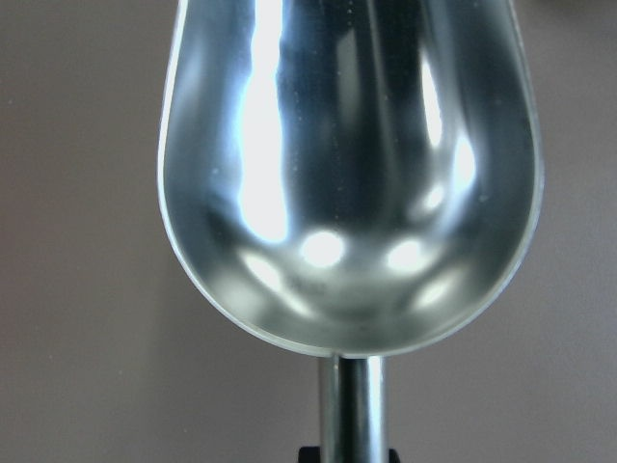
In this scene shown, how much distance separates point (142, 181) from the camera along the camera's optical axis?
0.28m

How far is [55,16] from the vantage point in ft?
0.91

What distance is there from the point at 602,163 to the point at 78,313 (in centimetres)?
32.6

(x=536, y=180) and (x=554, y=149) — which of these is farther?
(x=554, y=149)

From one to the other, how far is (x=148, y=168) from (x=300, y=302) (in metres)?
0.19

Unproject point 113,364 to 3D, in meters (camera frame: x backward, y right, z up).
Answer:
(-0.282, -0.124, -0.085)

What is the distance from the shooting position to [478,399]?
0.26 metres

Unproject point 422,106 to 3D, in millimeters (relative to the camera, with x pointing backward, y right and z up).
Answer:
(-130, 33, 36)

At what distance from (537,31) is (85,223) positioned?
0.960 feet

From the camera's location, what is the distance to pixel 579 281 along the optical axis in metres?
0.25

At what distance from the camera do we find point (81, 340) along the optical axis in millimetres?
283

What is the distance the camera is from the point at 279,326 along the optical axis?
0.12 metres

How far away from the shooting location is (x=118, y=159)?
0.28 m

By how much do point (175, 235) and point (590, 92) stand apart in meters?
0.24

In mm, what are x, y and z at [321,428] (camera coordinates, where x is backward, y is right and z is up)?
(-115, 3, -51)

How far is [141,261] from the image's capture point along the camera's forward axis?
27.8 cm

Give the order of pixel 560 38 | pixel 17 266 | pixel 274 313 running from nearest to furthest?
1. pixel 274 313
2. pixel 560 38
3. pixel 17 266

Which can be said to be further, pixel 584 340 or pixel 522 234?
pixel 584 340

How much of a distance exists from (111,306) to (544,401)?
0.27 metres

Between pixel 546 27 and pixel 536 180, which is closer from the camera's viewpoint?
pixel 536 180

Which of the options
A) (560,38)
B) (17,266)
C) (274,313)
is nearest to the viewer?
(274,313)

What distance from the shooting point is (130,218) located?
10.95 inches

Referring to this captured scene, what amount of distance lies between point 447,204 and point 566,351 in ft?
0.59
